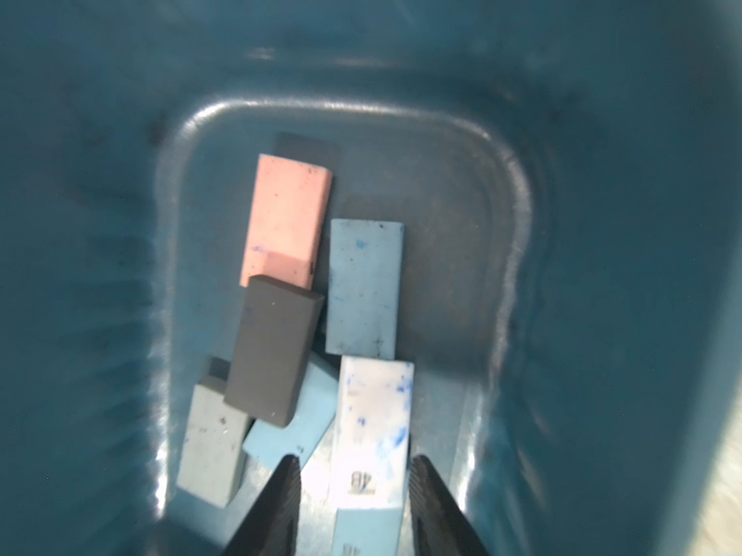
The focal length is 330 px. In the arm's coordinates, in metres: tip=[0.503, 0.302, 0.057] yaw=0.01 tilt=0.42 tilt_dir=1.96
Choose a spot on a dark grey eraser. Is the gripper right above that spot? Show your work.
Dark grey eraser: pixel (280, 306)
Spot straight below the gripper: (365, 448)
Error right in the picture ~ -0.029 m
Error up in the picture ~ 0.044 m
Picture right, in the arm's axes = (cos(yaw), sin(yaw)) = (cos(0.01), sin(0.01)) = (1.000, 0.010)
Picture up, in the arm's axes = (-sin(yaw), cos(yaw)) = (-0.010, 1.000)
Move = error right * picture right + error up * picture up = -0.029 * (1.000, 0.010) + 0.044 * (-0.010, 1.000) = (-0.029, 0.044) m
Goal = tip + move = (0.503, 0.302) + (-0.029, 0.044) = (0.474, 0.346) m
Distance to move = sqrt((-0.029)**2 + 0.044**2) = 0.053 m
Lined up (within 0.02 m)? 0.053 >= 0.02, so no
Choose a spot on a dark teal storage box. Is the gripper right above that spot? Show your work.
Dark teal storage box: pixel (566, 139)
Spot straight below the gripper: (365, 448)
Error right in the picture ~ 0.051 m
Error up in the picture ~ 0.086 m
Picture right, in the arm's axes = (cos(yaw), sin(yaw)) = (cos(0.01), sin(0.01)) = (1.000, 0.010)
Picture up, in the arm's axes = (-sin(yaw), cos(yaw)) = (-0.010, 1.000)
Move = error right * picture right + error up * picture up = 0.051 * (1.000, 0.010) + 0.086 * (-0.010, 1.000) = (0.050, 0.087) m
Goal = tip + move = (0.503, 0.302) + (0.050, 0.087) = (0.553, 0.389) m
Distance to move = sqrt(0.050**2 + 0.087**2) = 0.100 m
Lined up (within 0.02 m)? 0.100 >= 0.02, so no
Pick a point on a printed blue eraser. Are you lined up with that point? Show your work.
Printed blue eraser: pixel (367, 531)
Spot straight below the gripper: (365, 448)
Error right in the picture ~ 0.000 m
Error up in the picture ~ -0.036 m
Picture right, in the arm's axes = (cos(yaw), sin(yaw)) = (cos(0.01), sin(0.01)) = (1.000, 0.010)
Picture up, in the arm's axes = (-sin(yaw), cos(yaw)) = (-0.010, 1.000)
Move = error right * picture right + error up * picture up = 0.000 * (1.000, 0.010) + (-0.036) * (-0.010, 1.000) = (0.000, -0.036) m
Goal = tip + move = (0.503, 0.302) + (0.000, -0.036) = (0.503, 0.266) m
Distance to move = sqrt(0.000**2 + (-0.036)**2) = 0.036 m
Lined up (within 0.02 m)? 0.036 >= 0.02, so no
